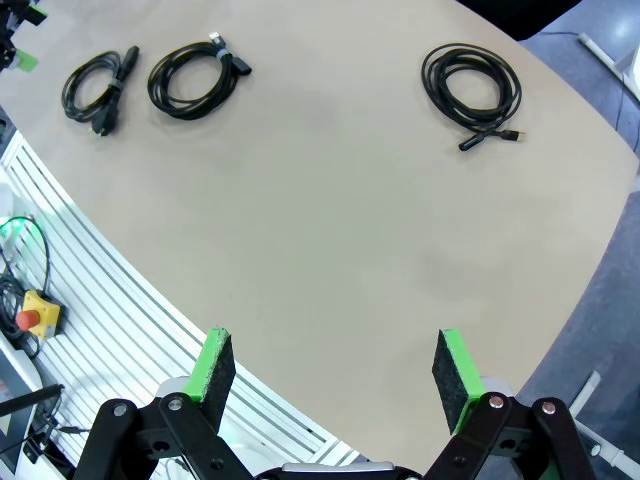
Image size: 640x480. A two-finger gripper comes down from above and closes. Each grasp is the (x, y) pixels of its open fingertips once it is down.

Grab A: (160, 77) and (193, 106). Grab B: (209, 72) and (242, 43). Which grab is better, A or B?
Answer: B

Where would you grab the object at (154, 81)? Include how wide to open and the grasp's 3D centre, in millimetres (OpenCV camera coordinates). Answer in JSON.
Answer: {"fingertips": [[183, 89], [217, 124]], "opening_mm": 82, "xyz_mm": [-164, -189, 445]}

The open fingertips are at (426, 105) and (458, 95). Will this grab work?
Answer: Yes

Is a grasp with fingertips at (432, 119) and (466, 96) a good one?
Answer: Yes

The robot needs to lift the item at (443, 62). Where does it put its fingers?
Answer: [[490, 102], [516, 122]]

